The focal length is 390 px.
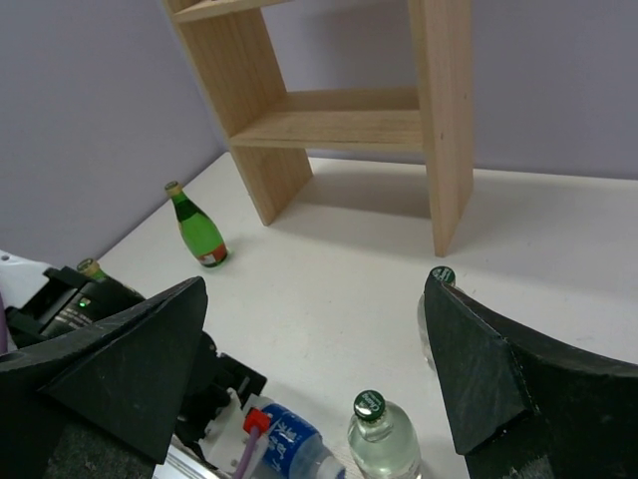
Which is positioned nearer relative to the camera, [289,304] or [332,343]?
[332,343]

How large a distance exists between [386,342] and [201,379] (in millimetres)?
300

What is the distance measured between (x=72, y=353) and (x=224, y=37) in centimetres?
71.3

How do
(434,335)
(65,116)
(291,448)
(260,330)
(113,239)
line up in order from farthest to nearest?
(113,239) > (65,116) > (260,330) > (291,448) > (434,335)

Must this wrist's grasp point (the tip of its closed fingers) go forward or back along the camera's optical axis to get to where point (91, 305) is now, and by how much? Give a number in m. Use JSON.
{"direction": "forward", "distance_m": 0.187}

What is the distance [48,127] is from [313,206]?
58.1 centimetres

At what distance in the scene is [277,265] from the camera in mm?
755

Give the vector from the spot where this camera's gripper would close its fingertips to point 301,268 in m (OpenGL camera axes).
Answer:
(-0.041, -0.040, -0.581)

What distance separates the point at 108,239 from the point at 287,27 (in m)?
0.66

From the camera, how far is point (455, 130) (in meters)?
0.60

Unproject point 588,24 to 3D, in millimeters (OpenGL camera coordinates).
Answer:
(394, 320, -583)

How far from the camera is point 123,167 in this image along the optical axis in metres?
0.97

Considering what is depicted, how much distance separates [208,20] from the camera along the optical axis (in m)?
0.64

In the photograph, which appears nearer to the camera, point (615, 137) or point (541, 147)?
point (615, 137)

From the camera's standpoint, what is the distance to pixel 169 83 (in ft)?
3.41

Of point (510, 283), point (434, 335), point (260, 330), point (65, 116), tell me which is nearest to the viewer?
point (434, 335)

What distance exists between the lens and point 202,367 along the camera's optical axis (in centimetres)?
34.0

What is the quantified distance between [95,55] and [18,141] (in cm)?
25.5

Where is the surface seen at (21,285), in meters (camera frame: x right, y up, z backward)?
(-0.259, -0.041, -0.329)

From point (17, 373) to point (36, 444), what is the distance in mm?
14

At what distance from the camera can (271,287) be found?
713 millimetres

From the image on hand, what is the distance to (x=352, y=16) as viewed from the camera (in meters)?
0.75

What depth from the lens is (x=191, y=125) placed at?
112.0cm

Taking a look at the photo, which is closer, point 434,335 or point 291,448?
point 434,335

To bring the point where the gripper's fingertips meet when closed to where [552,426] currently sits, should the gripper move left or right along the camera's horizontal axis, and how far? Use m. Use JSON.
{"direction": "right", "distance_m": 0.042}

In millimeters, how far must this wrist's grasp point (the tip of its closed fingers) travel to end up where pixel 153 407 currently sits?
67

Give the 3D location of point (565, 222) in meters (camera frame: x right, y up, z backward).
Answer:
(0.400, 0.026, -0.650)
